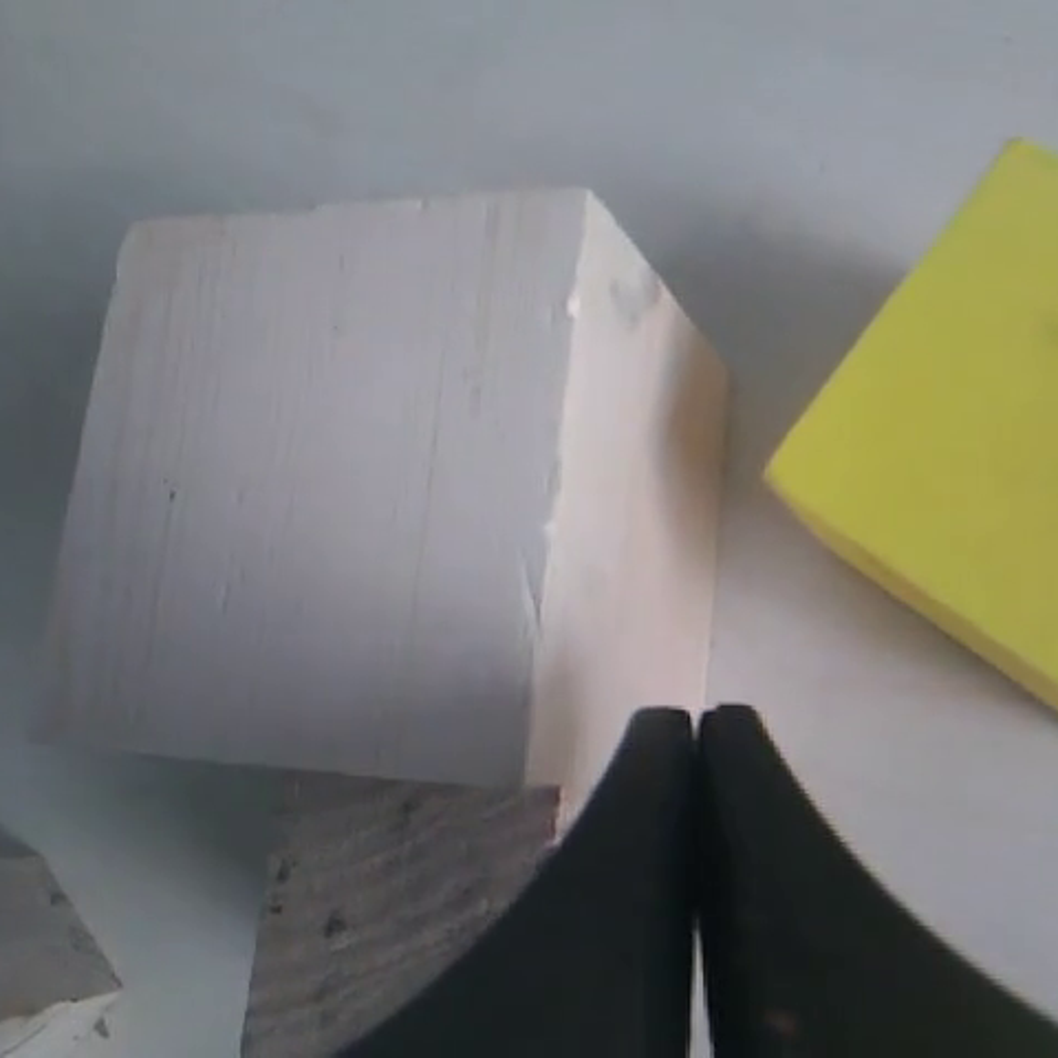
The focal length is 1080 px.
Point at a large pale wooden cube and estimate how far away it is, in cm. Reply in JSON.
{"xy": [389, 534], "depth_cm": 14.4}
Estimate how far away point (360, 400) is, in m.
0.150
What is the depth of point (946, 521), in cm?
14.5
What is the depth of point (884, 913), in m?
0.077
